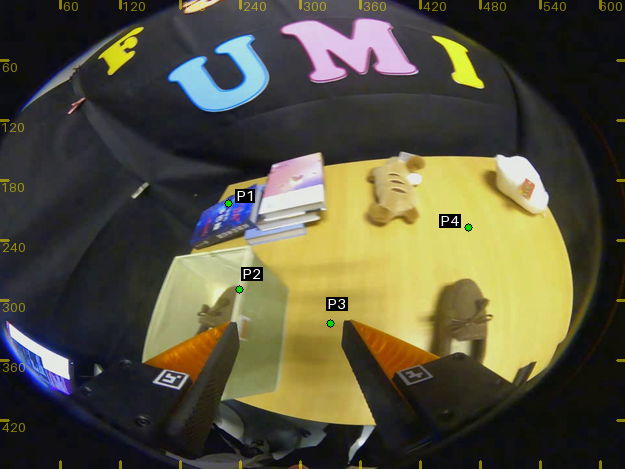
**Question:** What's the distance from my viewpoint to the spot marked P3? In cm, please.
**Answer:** 36.9 cm

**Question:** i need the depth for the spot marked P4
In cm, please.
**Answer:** 39.3 cm

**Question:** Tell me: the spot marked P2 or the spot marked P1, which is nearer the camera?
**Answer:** the spot marked P2

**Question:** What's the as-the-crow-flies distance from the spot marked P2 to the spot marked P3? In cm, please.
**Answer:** 19.5 cm

